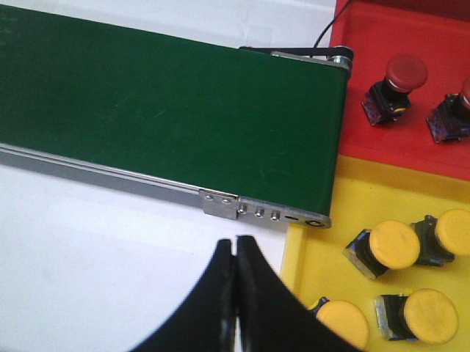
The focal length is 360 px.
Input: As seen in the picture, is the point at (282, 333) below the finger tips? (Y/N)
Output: Y.
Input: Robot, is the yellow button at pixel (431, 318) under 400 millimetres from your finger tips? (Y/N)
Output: Y
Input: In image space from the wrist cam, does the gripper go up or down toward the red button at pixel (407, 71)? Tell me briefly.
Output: The gripper should go up.
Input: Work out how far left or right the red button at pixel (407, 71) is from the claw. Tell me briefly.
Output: 157 millimetres right.
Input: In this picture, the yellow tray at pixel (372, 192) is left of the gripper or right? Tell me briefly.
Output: Going by the photo, right.
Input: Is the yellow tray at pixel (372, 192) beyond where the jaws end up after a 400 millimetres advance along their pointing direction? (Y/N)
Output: N
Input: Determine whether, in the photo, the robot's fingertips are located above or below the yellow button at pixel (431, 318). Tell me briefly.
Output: In the photo, the robot's fingertips are above the yellow button at pixel (431, 318).
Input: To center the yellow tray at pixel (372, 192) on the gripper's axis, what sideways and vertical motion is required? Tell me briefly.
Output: Shift 139 millimetres right and 84 millimetres down.
